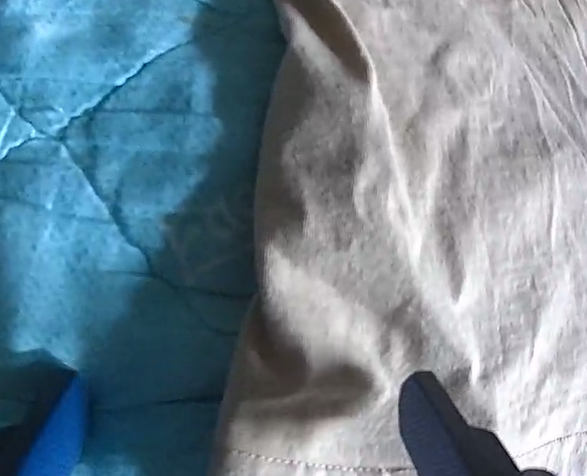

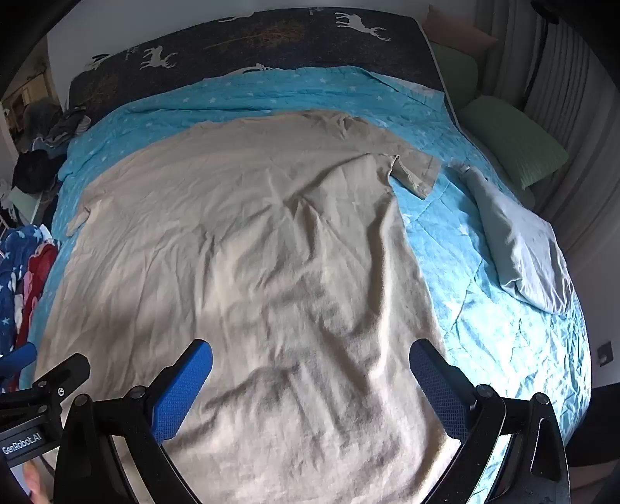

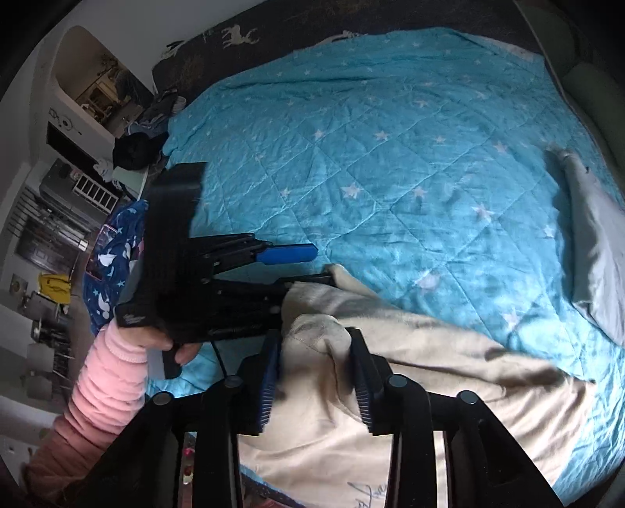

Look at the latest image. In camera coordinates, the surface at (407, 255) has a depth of 23.3 centimetres.
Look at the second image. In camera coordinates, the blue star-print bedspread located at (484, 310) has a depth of 20.5 centimetres.
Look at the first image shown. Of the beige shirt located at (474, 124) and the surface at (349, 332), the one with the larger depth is the beige shirt located at (474, 124).
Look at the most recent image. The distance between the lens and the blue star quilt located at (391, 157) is 28.6 centimetres.
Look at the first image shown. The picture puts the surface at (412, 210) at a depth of 13.2 centimetres.
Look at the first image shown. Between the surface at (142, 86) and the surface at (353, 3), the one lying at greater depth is the surface at (353, 3).
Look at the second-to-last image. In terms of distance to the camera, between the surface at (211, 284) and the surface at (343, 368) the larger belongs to the surface at (211, 284).
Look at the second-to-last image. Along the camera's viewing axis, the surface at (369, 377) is 16.4 centimetres out.
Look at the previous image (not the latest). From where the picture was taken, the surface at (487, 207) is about 27.9 centimetres away.
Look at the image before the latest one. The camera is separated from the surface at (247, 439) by 13.4 centimetres.
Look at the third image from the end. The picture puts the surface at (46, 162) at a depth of 11.5 centimetres.
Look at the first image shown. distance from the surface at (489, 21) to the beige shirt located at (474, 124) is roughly 6.5 centimetres
